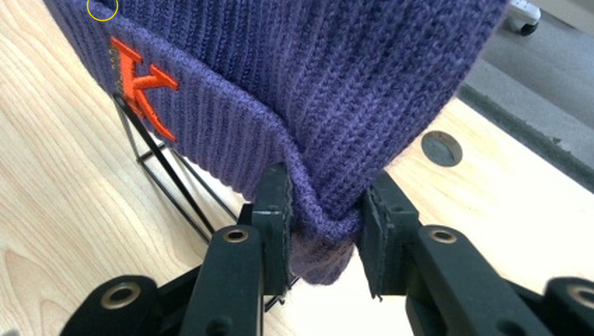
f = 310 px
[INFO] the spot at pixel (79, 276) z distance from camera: 24.8 cm
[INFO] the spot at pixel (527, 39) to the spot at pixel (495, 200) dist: 148.6 cm
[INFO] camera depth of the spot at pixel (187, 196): 28.2 cm
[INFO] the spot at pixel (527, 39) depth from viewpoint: 137.3 cm
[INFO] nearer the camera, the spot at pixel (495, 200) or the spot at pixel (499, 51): The spot at pixel (495, 200)
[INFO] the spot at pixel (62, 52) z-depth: 35.9 cm
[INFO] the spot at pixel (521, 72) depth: 126.5 cm
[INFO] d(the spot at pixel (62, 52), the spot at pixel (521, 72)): 154.9 cm
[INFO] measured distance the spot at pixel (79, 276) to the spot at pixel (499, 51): 162.9 cm
